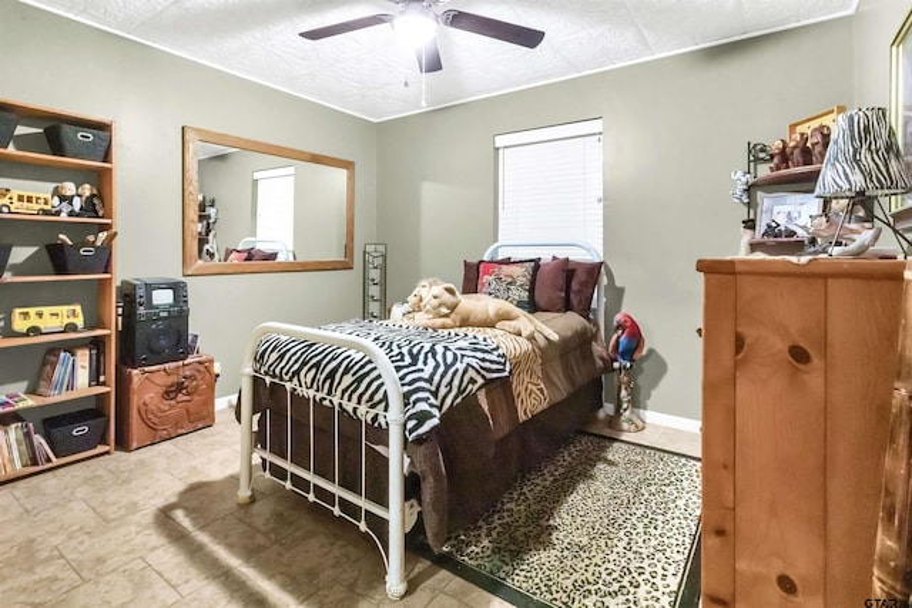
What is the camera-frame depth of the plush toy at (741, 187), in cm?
277.7
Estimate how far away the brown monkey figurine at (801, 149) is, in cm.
243.2
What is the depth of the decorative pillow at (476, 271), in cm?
351.8
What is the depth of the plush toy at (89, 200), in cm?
263.1
